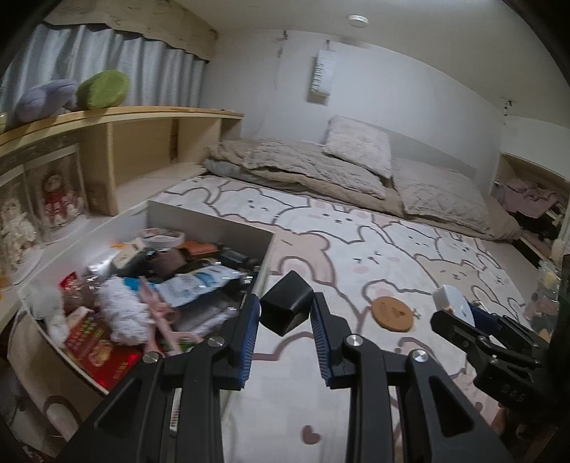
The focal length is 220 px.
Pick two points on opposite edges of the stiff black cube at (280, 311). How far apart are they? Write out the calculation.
True span ≈ 3.3 cm
Endpoints: (265, 327), (308, 284)
Apparent span = sqrt((308 - 265)^2 + (327 - 284)^2) = 61 px
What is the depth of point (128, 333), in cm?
14.0
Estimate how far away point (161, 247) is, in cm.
30.4
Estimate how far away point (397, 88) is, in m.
0.957
